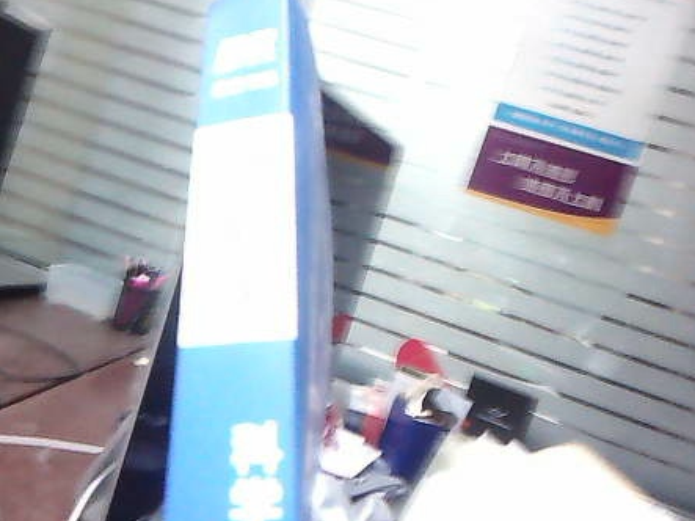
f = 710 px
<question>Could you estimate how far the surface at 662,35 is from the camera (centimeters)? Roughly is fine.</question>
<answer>approximately 138 centimeters</answer>
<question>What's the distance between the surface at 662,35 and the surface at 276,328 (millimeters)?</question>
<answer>approximately 1503 millimeters</answer>
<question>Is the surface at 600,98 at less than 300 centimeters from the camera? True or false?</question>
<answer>true</answer>
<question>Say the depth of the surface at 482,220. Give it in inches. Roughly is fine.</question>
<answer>approximately 58 inches</answer>
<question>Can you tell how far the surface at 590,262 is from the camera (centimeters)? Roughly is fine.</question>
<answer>approximately 145 centimeters</answer>
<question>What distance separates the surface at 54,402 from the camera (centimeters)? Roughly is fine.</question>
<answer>approximately 106 centimeters</answer>
